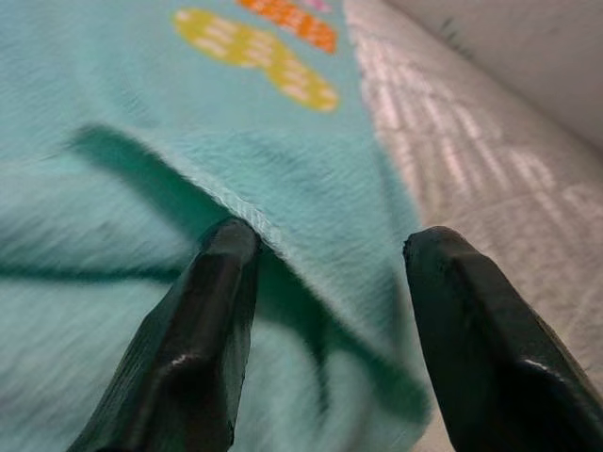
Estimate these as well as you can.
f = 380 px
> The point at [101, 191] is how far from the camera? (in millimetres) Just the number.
90
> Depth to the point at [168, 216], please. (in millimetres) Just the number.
93
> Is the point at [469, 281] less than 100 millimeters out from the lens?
Yes
